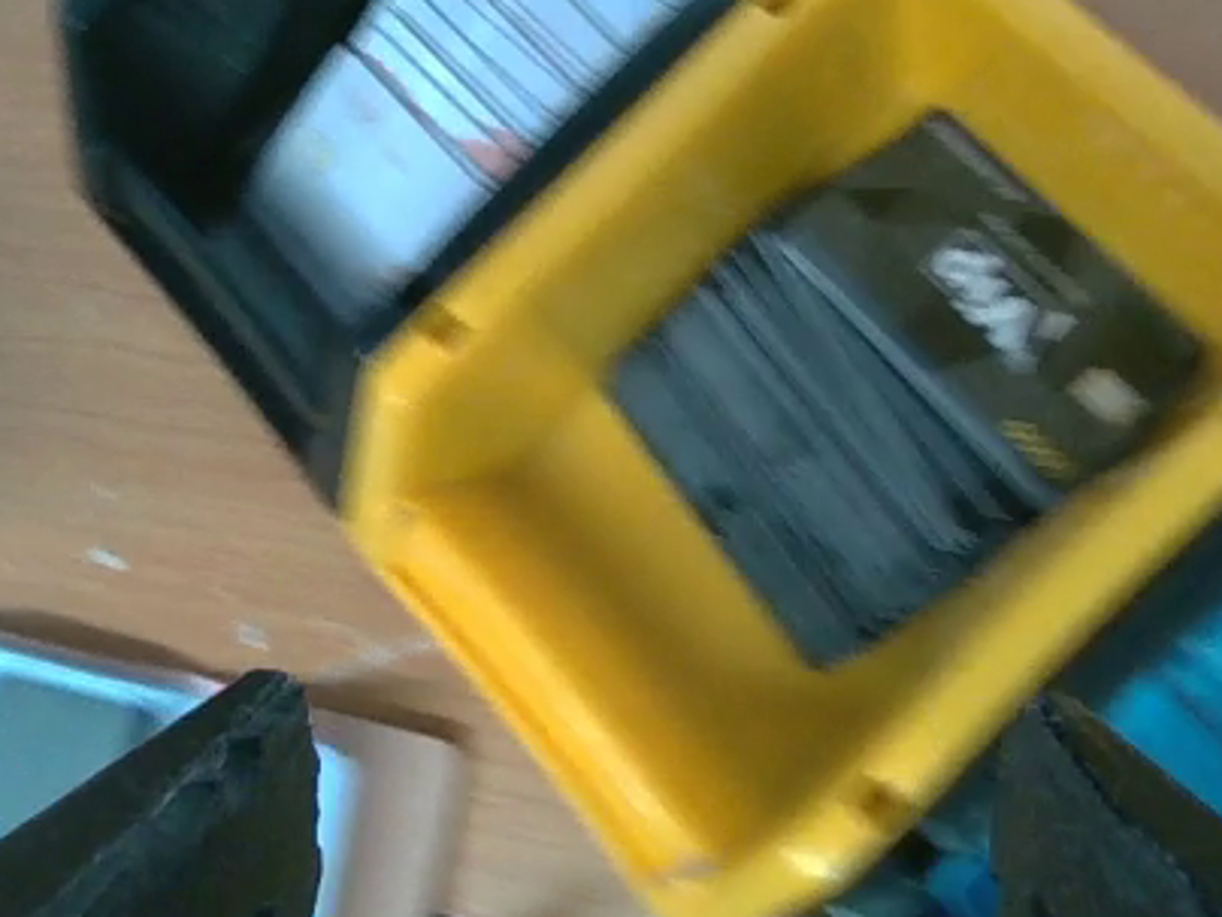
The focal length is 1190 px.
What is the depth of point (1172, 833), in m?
0.07
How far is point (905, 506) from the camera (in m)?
0.25
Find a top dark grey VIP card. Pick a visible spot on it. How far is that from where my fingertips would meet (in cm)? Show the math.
Where the fingertips would meet: pixel (667, 730), depth ≈ 9.6 cm
Top dark grey VIP card: pixel (1017, 325), depth ≈ 25.4 cm
Forward = object depth − fingertip depth = 25.4 − 9.6 = 15.8 cm
Right of the fingertips ≈ 7.8 cm
Down from the fingertips ≈ -3.3 cm
Distance = √(forward² + right² + down²) = √(15.8² + 7.8² + (-3.3)²) = 17.9 cm
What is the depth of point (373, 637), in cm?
29.8
